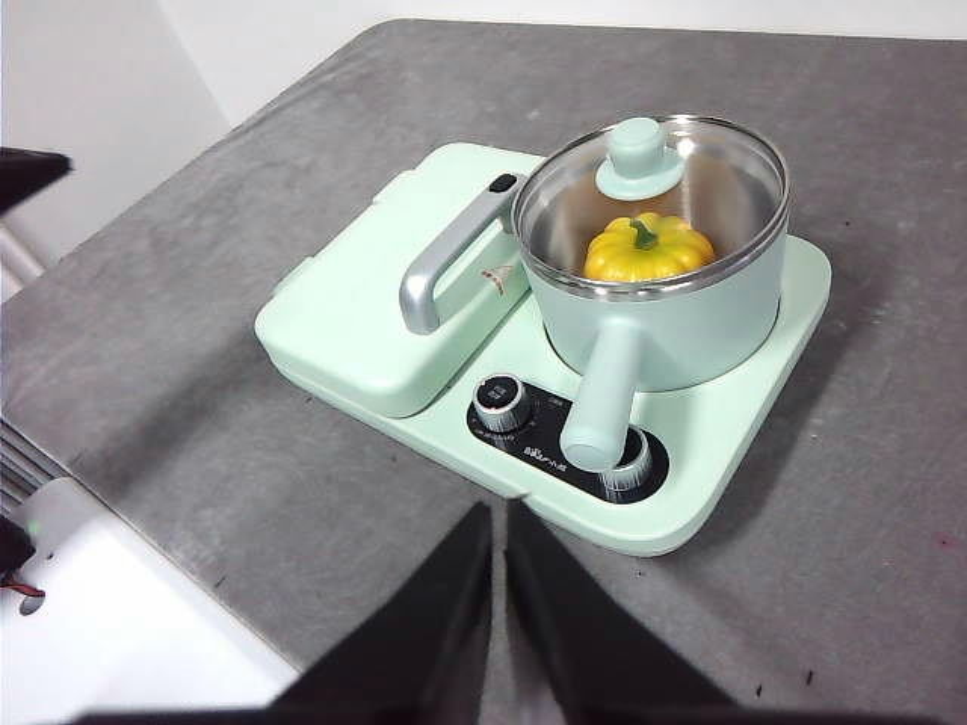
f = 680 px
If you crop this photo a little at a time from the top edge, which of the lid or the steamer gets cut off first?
the lid
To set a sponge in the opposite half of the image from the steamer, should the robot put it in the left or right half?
left
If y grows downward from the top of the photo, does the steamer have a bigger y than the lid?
yes
